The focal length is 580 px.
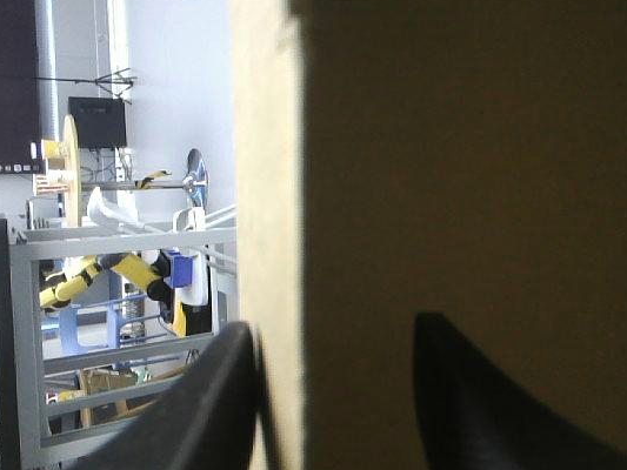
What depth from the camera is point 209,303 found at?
312.5 cm

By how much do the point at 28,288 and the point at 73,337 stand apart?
9.235 feet

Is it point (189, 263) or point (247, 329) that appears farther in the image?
point (189, 263)

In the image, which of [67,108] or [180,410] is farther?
[67,108]

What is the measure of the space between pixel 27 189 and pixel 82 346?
1.40 meters

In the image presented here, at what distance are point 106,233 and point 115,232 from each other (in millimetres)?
49

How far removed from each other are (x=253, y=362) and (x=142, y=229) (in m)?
2.16

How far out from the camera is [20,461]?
1.65 m

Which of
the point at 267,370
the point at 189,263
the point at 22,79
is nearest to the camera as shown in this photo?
the point at 267,370

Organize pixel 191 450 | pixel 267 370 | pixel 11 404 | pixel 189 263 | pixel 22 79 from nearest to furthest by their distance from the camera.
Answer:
pixel 191 450 < pixel 267 370 < pixel 11 404 < pixel 189 263 < pixel 22 79

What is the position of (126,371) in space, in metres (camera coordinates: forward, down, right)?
(3.711, 0.848, -1.158)

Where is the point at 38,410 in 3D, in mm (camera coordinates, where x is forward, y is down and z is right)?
(1691, 490, -768)

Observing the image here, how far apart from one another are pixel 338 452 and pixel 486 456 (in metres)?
0.03

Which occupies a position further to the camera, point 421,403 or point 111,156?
point 111,156

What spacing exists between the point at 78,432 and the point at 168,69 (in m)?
2.99

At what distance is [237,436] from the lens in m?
0.10

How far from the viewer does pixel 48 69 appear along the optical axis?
491.1cm

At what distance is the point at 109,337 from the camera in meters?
4.39

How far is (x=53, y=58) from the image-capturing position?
4.92 m

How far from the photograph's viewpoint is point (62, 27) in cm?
495.3

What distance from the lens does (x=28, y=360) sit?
65.75 inches

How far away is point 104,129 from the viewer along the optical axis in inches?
195.50

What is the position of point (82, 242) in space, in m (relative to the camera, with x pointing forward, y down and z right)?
(1.724, 0.021, -0.670)
